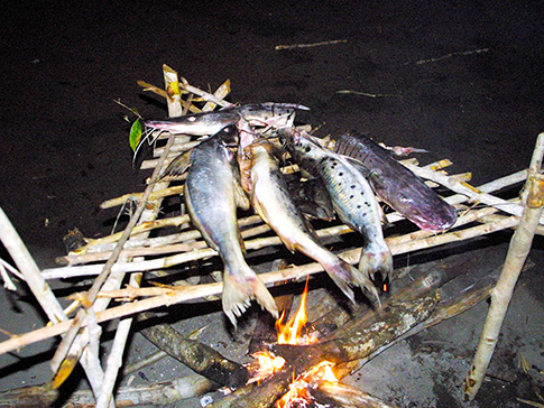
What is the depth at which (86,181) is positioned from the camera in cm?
563

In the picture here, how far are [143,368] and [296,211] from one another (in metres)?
2.06

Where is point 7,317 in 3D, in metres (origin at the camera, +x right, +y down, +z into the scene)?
(-2.49, 1.07, 4.11)

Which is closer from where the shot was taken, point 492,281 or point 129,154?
point 492,281

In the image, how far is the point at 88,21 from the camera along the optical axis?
939 cm

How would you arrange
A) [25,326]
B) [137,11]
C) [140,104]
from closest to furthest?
1. [25,326]
2. [140,104]
3. [137,11]

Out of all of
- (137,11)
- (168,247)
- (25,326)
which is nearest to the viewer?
(168,247)

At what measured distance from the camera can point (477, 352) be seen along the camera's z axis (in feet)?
11.6

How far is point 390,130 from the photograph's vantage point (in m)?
6.93

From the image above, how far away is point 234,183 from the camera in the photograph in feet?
10.5

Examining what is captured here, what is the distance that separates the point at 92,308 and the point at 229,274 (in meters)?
0.75

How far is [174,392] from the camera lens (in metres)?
3.45

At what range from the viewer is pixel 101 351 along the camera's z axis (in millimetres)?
3969

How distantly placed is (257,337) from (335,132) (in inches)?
158

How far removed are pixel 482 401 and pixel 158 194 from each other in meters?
3.16

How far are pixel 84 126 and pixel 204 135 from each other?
11.7 feet

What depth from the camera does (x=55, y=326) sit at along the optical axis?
83.3 inches

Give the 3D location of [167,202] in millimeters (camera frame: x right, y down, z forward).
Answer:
(-1315, -22, 5519)

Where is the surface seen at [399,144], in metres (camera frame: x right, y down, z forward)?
(1.92, -0.90, 6.64)

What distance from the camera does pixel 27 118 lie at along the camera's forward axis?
21.8 ft

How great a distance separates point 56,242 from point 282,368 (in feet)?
10.1

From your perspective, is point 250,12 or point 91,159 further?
point 250,12

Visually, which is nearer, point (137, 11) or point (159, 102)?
point (159, 102)
